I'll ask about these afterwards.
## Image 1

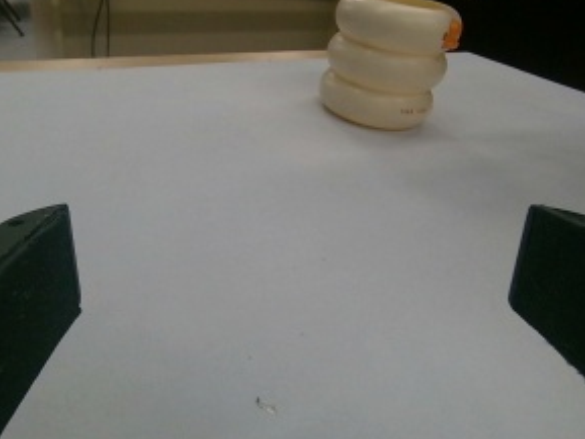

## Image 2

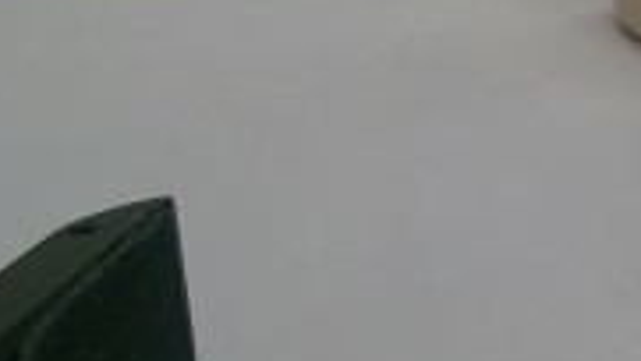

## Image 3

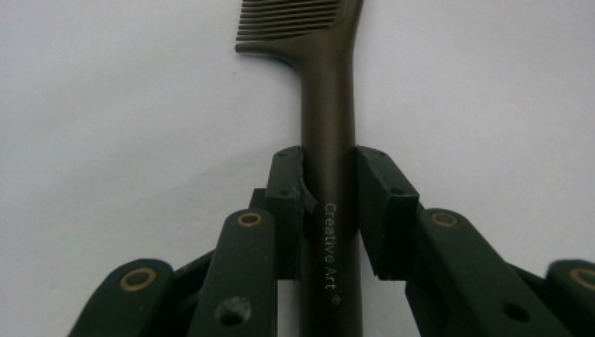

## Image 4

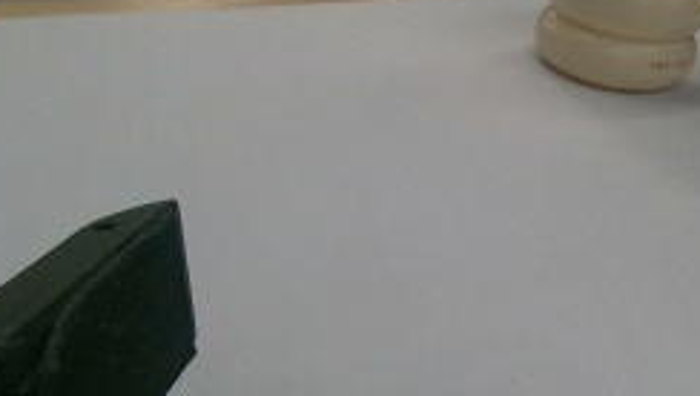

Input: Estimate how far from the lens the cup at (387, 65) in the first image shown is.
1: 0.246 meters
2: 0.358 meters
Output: 2
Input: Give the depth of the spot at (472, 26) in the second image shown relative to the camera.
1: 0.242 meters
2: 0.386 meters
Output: 2
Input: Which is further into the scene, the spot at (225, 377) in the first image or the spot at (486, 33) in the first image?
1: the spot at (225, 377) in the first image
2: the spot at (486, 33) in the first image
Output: 2
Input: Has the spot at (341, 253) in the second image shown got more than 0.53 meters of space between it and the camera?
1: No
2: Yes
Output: 1
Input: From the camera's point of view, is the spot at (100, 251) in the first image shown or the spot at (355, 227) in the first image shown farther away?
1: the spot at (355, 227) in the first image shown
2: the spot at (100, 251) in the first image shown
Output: 1
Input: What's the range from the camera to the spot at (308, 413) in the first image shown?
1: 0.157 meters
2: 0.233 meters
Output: 1
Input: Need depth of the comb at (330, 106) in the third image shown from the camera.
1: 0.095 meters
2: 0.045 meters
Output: 1
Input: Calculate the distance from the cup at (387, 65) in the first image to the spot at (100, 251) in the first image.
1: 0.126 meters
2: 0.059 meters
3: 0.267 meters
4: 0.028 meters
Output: 3
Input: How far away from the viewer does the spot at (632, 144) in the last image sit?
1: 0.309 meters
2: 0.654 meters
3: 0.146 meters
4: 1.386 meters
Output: 1
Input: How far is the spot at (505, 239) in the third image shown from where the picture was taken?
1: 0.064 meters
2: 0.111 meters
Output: 2
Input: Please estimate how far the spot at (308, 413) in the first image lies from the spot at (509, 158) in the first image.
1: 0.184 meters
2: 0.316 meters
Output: 2
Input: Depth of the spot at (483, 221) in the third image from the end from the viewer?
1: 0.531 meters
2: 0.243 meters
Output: 2
